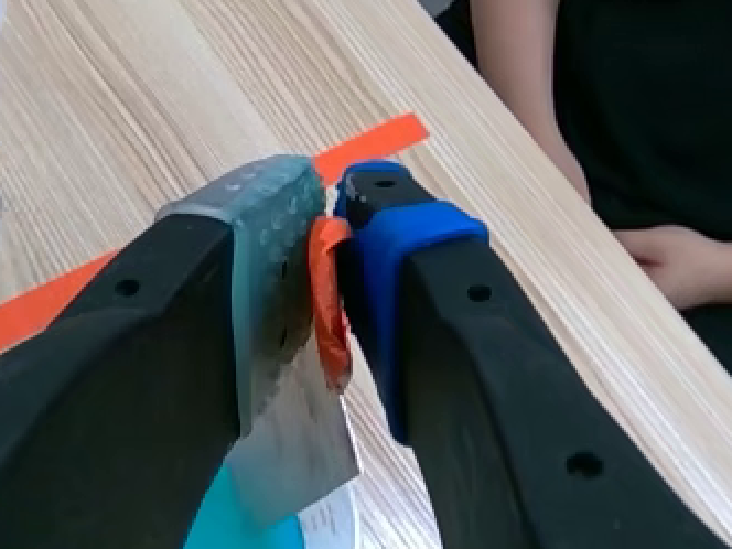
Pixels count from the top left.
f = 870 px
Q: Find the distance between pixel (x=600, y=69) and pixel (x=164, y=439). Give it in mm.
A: 636 mm
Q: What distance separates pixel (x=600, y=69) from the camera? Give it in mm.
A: 667 mm
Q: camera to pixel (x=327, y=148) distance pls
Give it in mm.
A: 500 mm
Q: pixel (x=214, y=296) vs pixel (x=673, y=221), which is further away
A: Pixel (x=673, y=221)
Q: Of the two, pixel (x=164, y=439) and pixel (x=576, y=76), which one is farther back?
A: Pixel (x=576, y=76)
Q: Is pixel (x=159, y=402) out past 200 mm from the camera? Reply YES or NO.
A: NO
